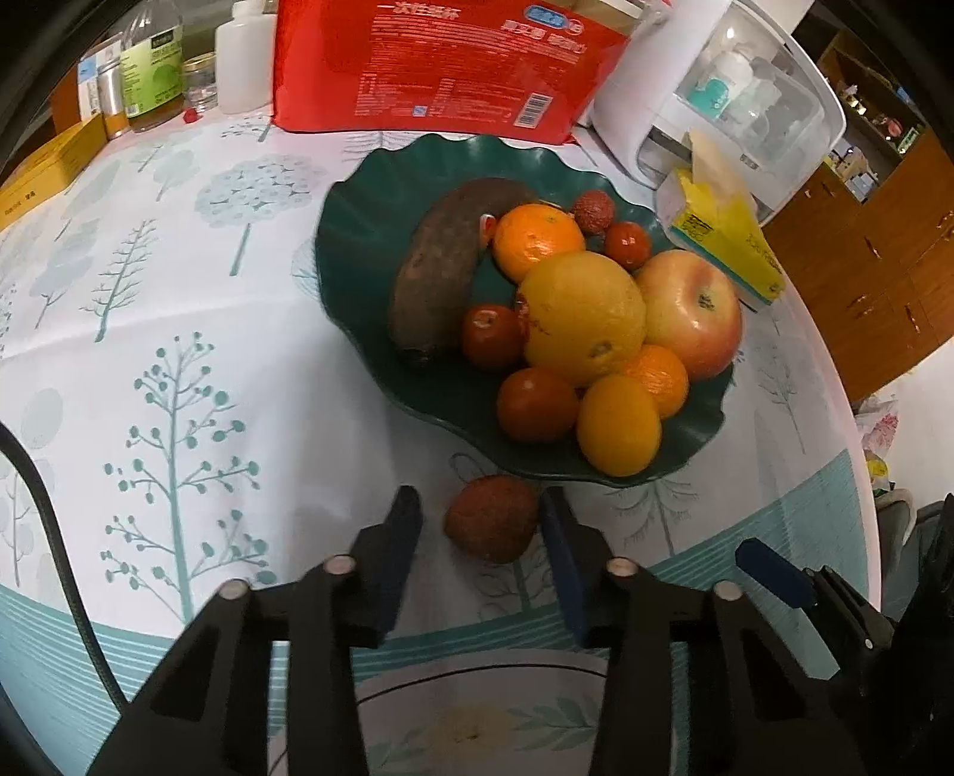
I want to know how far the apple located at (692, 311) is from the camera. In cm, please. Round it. 14
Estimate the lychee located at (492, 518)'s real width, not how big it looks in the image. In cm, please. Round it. 3
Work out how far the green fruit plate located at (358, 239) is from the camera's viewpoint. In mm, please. 151
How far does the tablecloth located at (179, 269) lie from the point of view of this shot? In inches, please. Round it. 5
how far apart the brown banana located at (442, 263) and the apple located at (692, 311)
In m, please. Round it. 0.11
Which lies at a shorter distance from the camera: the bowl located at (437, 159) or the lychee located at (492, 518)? lychee
